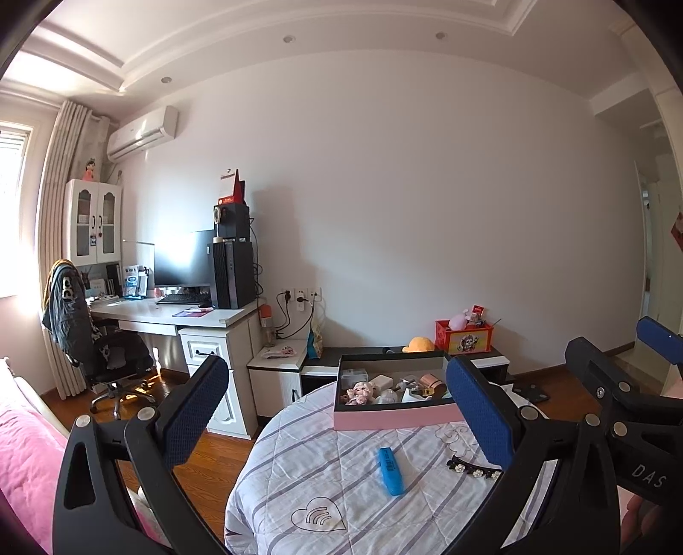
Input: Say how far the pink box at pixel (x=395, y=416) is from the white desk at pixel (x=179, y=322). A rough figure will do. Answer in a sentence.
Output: My estimate is 1.2 metres.
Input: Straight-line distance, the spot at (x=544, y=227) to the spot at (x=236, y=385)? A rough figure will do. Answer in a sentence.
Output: They're about 2.2 metres apart.
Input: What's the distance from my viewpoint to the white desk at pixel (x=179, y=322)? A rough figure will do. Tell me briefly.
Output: Depth: 1.2 metres.
